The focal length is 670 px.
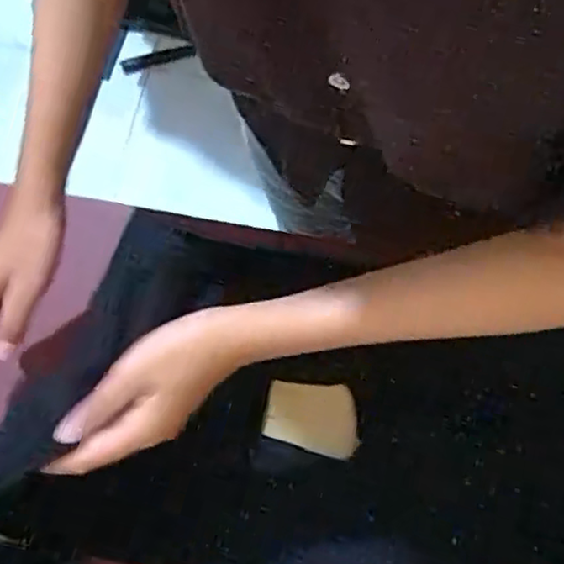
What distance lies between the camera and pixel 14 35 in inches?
77.60

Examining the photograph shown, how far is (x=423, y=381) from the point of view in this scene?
1.965 ft

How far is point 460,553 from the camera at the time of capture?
0.540 meters

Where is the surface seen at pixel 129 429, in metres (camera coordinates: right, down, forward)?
(-0.084, 0.081, 0.393)

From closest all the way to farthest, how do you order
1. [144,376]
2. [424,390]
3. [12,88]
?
1. [144,376]
2. [424,390]
3. [12,88]

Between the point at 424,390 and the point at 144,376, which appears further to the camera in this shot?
the point at 424,390

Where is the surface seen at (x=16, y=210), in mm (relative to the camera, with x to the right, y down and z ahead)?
(-177, -49, 463)

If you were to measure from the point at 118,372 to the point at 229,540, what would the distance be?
0.777 feet

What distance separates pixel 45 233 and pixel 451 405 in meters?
0.361

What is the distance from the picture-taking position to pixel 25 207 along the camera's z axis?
18.25 inches

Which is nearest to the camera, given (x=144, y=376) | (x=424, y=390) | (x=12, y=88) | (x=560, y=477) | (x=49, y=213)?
(x=144, y=376)

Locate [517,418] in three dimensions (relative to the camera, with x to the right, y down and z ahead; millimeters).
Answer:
(202, 115, 572)

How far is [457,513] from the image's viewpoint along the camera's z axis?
1.821ft

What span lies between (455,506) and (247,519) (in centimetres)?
17.0

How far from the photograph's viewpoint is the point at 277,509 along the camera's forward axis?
0.574 meters

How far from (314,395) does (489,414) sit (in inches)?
6.06

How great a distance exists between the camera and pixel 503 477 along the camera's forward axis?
1.829ft

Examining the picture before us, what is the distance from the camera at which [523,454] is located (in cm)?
56.0

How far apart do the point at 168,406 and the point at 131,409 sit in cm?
2.0

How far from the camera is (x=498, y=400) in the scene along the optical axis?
58.2 cm

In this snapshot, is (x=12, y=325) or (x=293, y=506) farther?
(x=293, y=506)

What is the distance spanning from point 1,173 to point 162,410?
163.8cm

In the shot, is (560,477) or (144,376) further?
(560,477)
